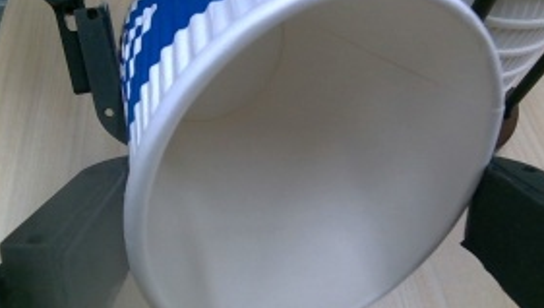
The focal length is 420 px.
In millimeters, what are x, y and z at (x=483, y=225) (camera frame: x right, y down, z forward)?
(45, 15, 89)

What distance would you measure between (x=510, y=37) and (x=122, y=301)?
194mm

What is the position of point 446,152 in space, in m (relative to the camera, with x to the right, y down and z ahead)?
(0.038, 0.000, 0.093)

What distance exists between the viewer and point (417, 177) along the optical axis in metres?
0.10

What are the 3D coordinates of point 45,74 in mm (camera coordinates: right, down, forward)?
(-136, -48, 250)

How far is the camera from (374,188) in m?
0.10

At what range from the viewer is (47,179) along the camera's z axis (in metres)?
0.21

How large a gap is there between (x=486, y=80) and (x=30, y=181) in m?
0.21

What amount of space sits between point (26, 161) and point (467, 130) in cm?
21.3

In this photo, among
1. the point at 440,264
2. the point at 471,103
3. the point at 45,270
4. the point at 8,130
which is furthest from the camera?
the point at 8,130

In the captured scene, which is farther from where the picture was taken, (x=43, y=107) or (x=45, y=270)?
(x=43, y=107)

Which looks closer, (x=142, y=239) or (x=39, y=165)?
(x=142, y=239)

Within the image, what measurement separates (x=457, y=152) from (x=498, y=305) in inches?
5.46

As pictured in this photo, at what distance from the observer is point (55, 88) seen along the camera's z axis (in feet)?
0.80

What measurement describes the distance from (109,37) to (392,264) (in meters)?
0.10

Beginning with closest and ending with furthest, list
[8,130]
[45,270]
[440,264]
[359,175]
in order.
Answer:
1. [45,270]
2. [359,175]
3. [440,264]
4. [8,130]

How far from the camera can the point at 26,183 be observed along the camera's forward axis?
211mm

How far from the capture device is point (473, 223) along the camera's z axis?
0.09 meters

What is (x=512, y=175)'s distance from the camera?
0.08 meters

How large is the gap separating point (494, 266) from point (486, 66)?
0.133ft

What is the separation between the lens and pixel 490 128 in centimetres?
8.5

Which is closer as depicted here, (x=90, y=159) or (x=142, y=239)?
(x=142, y=239)

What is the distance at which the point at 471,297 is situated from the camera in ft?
0.64
